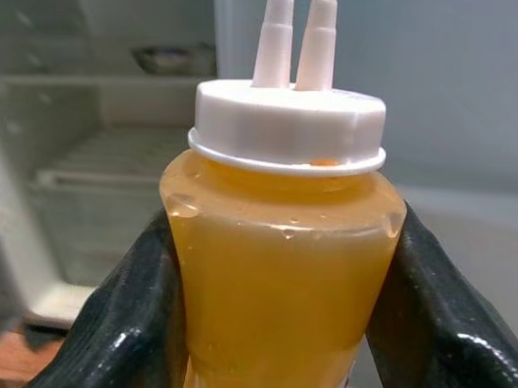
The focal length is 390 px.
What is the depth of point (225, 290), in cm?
6.5
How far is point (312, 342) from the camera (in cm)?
7.0
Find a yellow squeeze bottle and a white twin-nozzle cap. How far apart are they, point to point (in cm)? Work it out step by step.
Yellow squeeze bottle: at (286, 218), depth ≈ 6.0 cm
White twin-nozzle cap: at (267, 123), depth ≈ 6.0 cm
Gap in the image plane ≈ 1.5 cm
Depth gap = 6.0 − 6.0 = 0.0 cm
Total distance = √(gap in the image plane² + depth gap²) = √(1.5² + 0.0²) = 1.5 cm
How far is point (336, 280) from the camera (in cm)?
6.3
